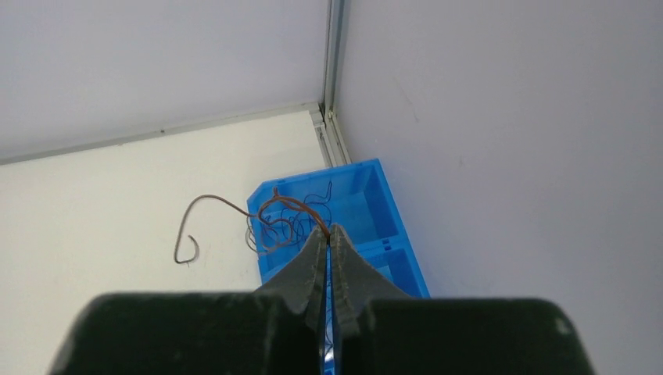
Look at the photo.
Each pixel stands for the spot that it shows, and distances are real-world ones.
The spot at pixel <162, 269> and the spot at pixel <453, 205> sit about 0.50 m from each other.
From where the picture was taken, the spot at pixel <16, 287> is about 0.56 m away.
From the viewpoint of this photo, the spot at pixel <162, 269> is 0.59 m away.
Measured from the camera, the closer of the spot at pixel <231, 236> and the spot at pixel <453, 205> is the spot at pixel <453, 205>.
The depth at the spot at pixel <445, 243> is 0.42 m.
